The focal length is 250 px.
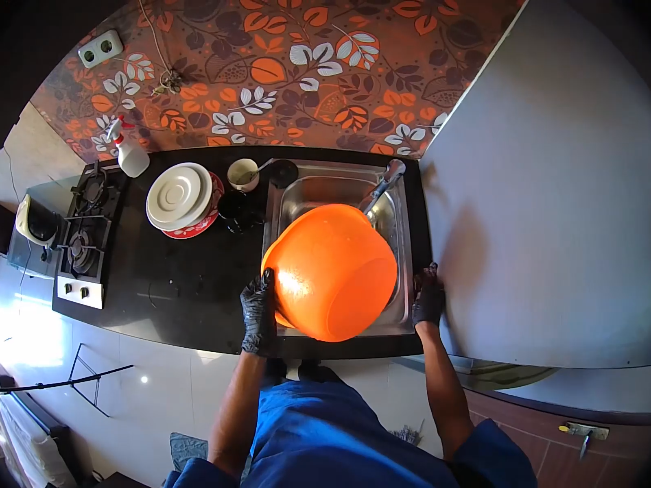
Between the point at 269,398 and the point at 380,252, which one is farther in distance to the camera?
the point at 269,398

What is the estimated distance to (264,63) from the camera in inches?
17.66

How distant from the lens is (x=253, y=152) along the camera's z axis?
0.843 metres

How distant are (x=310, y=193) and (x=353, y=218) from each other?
1.165 metres

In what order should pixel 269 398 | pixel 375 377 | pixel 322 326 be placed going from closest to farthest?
pixel 322 326, pixel 269 398, pixel 375 377

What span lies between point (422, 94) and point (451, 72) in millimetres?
105

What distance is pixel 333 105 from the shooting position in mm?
583

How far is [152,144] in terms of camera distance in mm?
655

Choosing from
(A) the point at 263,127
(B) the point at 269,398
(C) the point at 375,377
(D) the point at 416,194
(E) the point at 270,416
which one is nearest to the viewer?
(E) the point at 270,416

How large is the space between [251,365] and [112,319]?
1.830 feet

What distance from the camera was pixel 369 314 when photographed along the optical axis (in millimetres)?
400

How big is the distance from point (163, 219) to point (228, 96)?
1.168ft

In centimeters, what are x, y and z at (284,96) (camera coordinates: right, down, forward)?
(-10.4, -37.8, 55.6)

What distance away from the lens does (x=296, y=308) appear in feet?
1.214

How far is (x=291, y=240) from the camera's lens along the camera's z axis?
382 mm

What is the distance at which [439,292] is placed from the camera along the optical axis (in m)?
0.615

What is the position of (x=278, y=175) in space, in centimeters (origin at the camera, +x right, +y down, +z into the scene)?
(-13.3, -19.4, 68.6)

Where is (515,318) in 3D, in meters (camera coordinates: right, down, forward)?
(0.352, 0.134, 0.348)

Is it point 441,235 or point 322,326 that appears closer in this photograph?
point 322,326

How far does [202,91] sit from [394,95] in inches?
19.18

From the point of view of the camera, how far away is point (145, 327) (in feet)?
1.798

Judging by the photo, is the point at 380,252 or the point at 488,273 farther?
the point at 488,273

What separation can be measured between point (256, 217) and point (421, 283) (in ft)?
1.511
